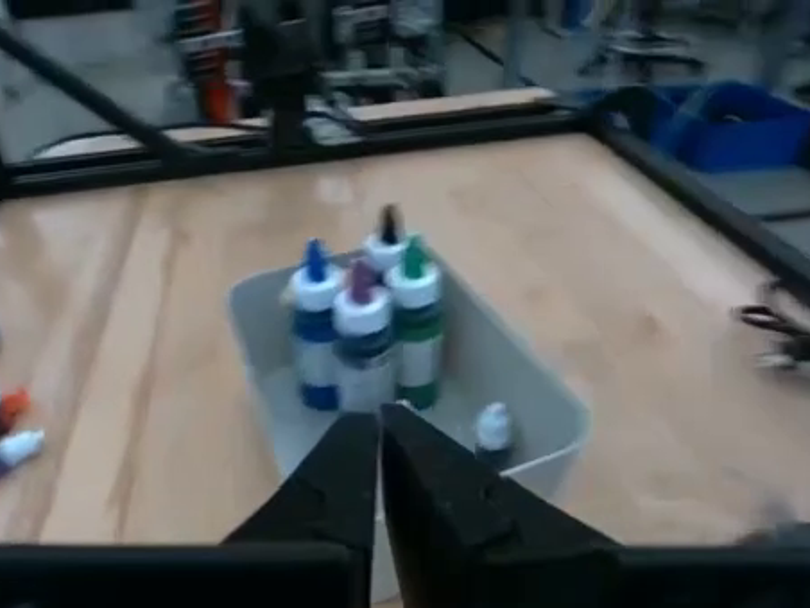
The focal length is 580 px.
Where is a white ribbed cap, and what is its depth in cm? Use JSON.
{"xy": [359, 320], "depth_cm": 30.9}
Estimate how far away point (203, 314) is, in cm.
47.9
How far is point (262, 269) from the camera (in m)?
0.526
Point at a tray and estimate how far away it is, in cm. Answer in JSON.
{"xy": [493, 373], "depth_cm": 33.3}
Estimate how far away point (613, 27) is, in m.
3.228
